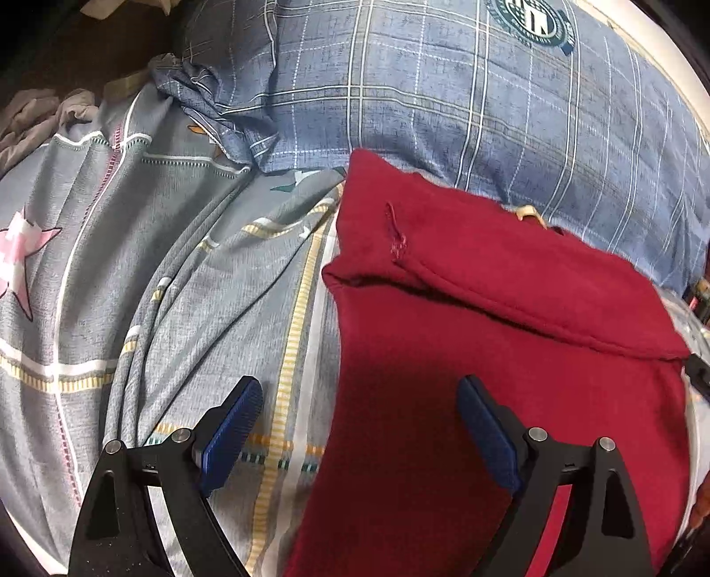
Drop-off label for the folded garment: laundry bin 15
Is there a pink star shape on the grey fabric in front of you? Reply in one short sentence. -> Yes, there is a pink star on the grey fabric.
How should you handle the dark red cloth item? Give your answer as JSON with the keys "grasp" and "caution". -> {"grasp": "pinch a raised fold of the cloth between the fingers", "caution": "lift slowly and avoid catching the sheet underneath"}
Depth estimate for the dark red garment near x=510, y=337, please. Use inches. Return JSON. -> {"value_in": 5.4}
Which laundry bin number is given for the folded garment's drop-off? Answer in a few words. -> Laundry bin 15
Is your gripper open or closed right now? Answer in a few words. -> It is open.
